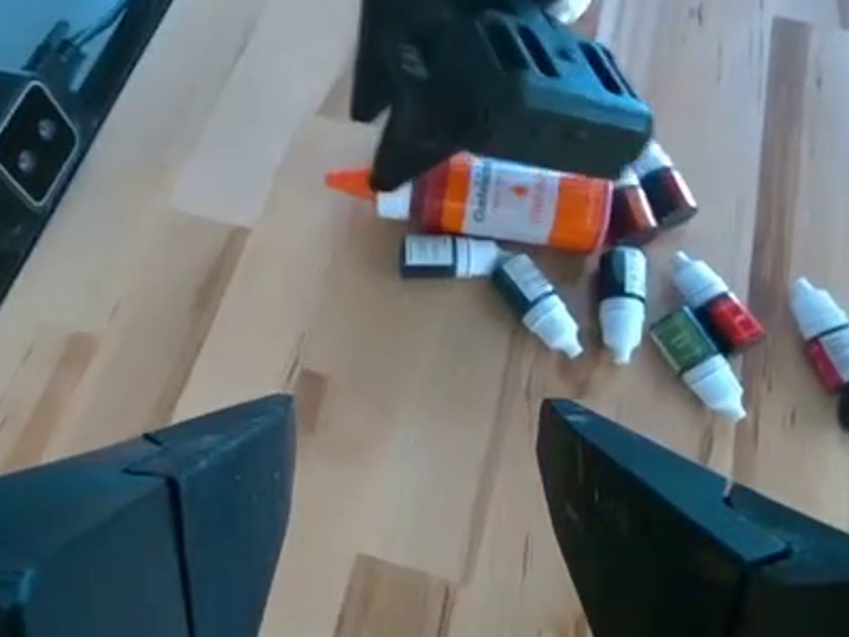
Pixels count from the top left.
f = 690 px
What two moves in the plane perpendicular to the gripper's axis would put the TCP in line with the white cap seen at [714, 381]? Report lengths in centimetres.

right 12.8, then down 6.5

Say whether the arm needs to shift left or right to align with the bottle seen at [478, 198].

right

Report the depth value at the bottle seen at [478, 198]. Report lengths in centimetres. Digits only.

28.5

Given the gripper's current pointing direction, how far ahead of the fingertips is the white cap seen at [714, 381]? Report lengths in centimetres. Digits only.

14.5

